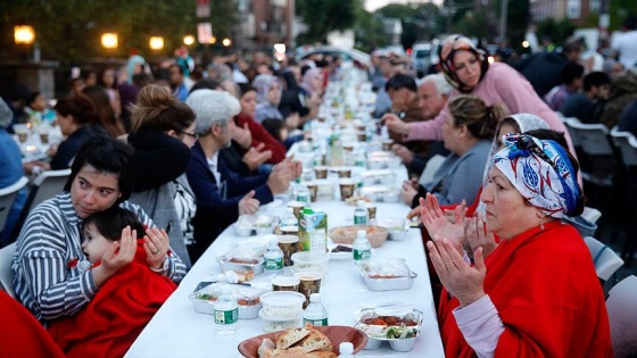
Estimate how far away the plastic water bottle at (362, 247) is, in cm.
361.1
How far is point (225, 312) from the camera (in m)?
2.775
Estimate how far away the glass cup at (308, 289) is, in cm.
298.6
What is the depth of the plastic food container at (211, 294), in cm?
294.7
